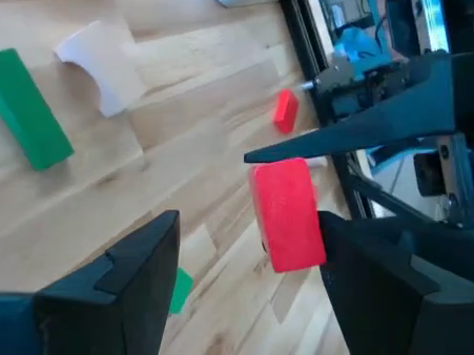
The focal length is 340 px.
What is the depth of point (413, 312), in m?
0.061
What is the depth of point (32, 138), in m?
0.215
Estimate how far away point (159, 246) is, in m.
0.080
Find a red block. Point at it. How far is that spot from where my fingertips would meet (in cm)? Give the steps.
Where the fingertips would meet: at (252, 228), depth ≈ 11.0 cm
Red block: at (283, 188), depth ≈ 10.6 cm
Ahead = object depth − fingertip depth = 10.6 − 11.0 = -0.4 cm
Right of the fingertips ≈ 0.9 cm
Down from the fingertips ≈ -1.3 cm
Straight-line distance = √(ahead² + right² + down²) = √((-0.4)² + 0.9² + (-1.3)²) = 1.6 cm
